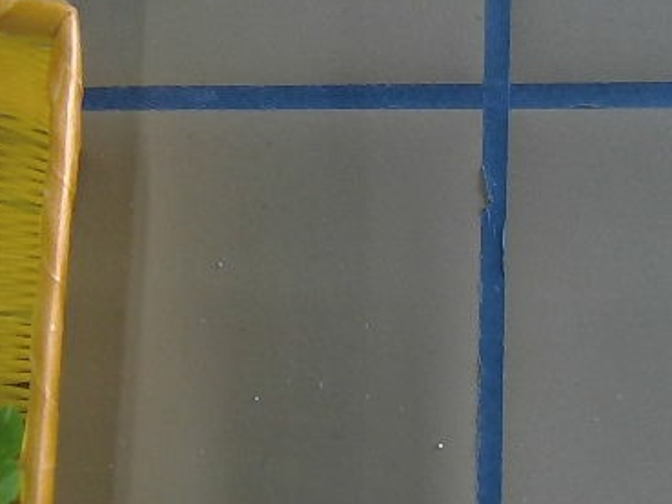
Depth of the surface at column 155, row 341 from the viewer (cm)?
36
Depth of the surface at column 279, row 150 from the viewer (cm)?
35
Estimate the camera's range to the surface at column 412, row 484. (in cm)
34
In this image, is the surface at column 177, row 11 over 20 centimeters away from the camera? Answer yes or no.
yes
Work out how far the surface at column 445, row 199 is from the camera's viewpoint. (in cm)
34
